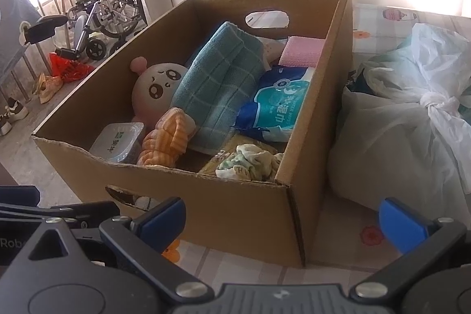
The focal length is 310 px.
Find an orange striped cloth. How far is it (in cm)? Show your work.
Position in the image: (167, 141)
Endpoints: (151, 131), (183, 154)
Apparent span = √((183 − 151)² + (154 − 131)²) = 39 px
True span ≈ 4.3 cm
Distance = focal length × true span ÷ apparent span = 310 × 4.3 ÷ 39 = 34.2 cm
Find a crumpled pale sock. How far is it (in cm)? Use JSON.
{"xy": [249, 164], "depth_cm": 26.3}
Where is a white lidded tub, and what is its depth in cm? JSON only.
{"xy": [118, 137], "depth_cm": 31.3}
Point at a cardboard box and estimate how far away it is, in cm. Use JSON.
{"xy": [236, 219], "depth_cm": 21.4}
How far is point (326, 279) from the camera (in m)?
0.240
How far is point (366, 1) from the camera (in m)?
1.905
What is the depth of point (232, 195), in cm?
19.5
